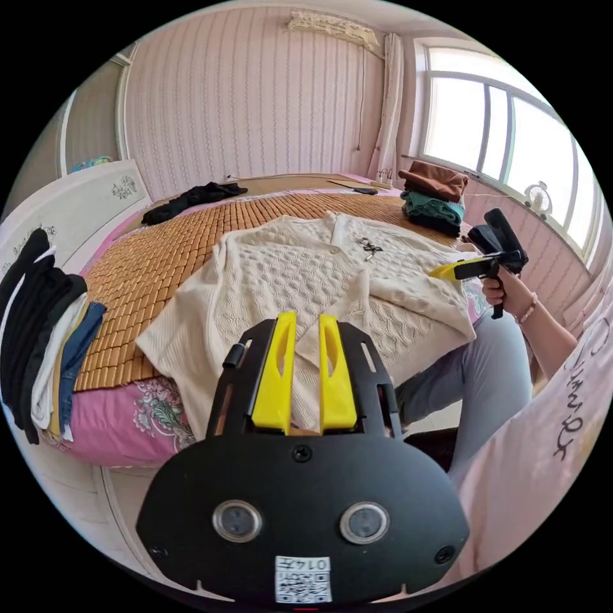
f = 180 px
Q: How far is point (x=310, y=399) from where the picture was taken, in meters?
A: 0.22 meters.
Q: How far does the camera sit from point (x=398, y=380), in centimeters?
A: 27 centimeters.
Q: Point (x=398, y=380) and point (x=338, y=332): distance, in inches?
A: 9 inches.
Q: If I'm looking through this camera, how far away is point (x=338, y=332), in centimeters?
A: 10 centimeters.
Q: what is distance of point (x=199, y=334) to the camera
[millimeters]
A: 246 millimeters.
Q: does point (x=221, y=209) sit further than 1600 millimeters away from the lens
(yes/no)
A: No.
